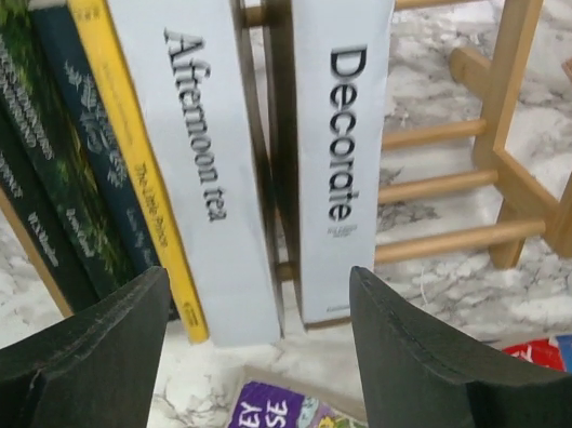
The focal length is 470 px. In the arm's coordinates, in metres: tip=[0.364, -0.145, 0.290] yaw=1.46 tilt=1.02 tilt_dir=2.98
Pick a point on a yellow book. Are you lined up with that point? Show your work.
Yellow book: pixel (96, 47)
Going straight down, the gripper lands at: (250, 280)
Gap right in the image ≈ -0.060 m
Gap up in the image ≈ 0.085 m
Image right, in the arm's axes = (cos(yaw), sin(yaw)) = (cos(1.46), sin(1.46)) = (0.111, 0.994)
Image up, in the arm's axes = (-sin(yaw), cos(yaw)) = (-0.994, 0.111)
Move = gap right × image right + gap up × image up = -0.060 × (0.111, 0.994) + 0.085 × (-0.994, 0.111) = (-0.091, -0.050) m
Target = tip + move = (0.364, -0.145) + (-0.091, -0.050) = (0.273, -0.195) m
Length of the move = √((-0.091)² + (-0.050)²) = 0.104 m
Lined up (within 0.02 m)? 0.104 ≥ 0.02, so no
